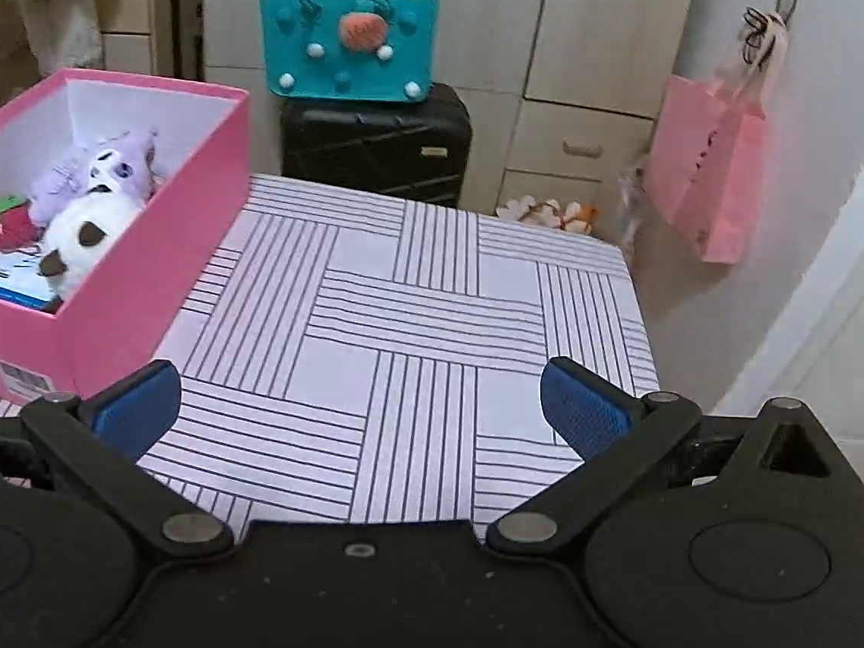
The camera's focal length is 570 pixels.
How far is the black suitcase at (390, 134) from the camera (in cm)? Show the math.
Real size ≈ 34.8 cm
Edge pixels: (282, 115), (469, 149)
Apparent size = √((469 − 282)² + (149 − 115)²) = 190 px
Depth = focal length × real size ÷ apparent size = 570 × 34.8 ÷ 190 = 104.4 cm
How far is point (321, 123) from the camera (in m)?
0.994
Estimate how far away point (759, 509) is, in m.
0.051
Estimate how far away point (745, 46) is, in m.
0.767
